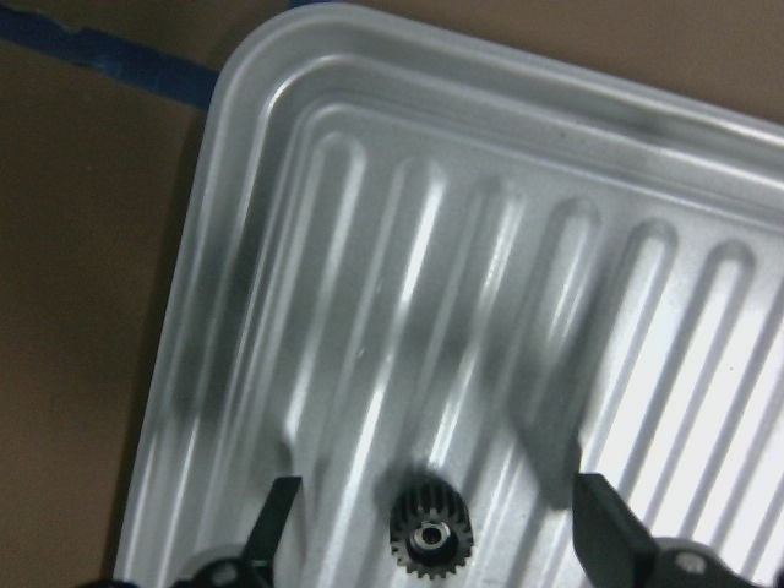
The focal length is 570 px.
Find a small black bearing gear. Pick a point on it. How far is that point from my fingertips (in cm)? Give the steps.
Where the fingertips would meet: at (436, 500), depth ~ 16.0 cm
Small black bearing gear: at (431, 538), depth ~ 14.9 cm
Ahead = object depth - fingertip depth = 14.9 - 16.0 = -1.1 cm
Right of the fingertips ~ -0.2 cm
Down from the fingertips ~ 0.6 cm
Total distance = sqrt(ahead**2 + right**2 + down**2) = sqrt((-1.1)**2 + (-0.2)**2 + 0.6**2) = 1.3 cm
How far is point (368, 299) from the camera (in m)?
0.149
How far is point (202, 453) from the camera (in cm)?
15.6
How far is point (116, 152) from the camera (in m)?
0.146
